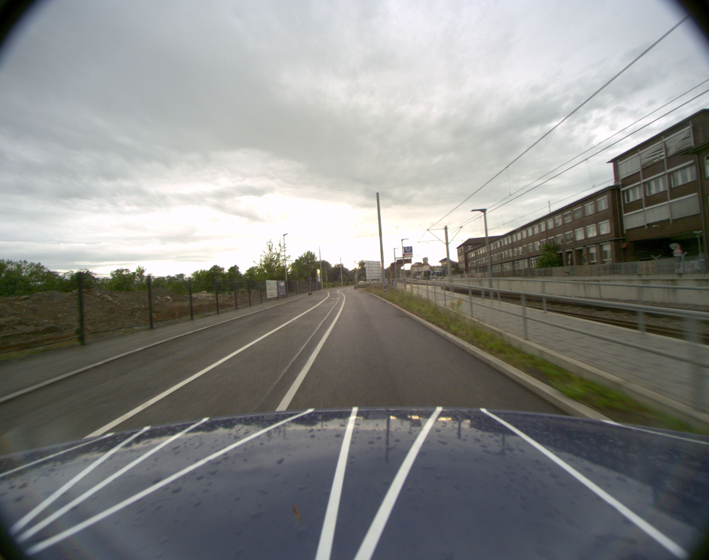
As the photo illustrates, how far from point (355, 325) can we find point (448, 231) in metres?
22.1

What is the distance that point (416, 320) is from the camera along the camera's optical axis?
9611 millimetres

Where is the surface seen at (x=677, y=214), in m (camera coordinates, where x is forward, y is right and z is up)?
(30.51, 39.45, 8.33)

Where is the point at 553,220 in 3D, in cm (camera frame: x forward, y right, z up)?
(5260, 4173, 1312)

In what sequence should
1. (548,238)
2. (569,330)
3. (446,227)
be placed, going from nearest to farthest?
(569,330) → (446,227) → (548,238)

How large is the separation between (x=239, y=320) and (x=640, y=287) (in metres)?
19.8

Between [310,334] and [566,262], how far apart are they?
59210mm

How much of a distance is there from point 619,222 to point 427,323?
160 ft

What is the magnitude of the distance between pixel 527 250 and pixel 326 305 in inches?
2565

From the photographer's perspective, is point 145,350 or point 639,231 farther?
point 639,231

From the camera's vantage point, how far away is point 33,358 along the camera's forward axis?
6.36 meters

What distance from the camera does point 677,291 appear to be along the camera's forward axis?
10838 mm

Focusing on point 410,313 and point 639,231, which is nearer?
point 410,313

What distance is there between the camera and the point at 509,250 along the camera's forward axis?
72.5m

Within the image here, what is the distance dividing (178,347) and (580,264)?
60.5m

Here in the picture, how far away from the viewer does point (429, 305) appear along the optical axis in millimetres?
11100

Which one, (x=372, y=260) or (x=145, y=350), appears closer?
(x=145, y=350)

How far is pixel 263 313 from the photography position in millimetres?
14787

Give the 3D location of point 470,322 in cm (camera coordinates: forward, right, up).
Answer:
(707, 326, -113)

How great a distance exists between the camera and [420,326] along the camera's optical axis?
28.6 ft

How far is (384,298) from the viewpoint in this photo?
2148 centimetres

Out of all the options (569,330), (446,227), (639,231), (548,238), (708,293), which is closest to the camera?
(569,330)

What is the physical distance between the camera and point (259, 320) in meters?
11.8
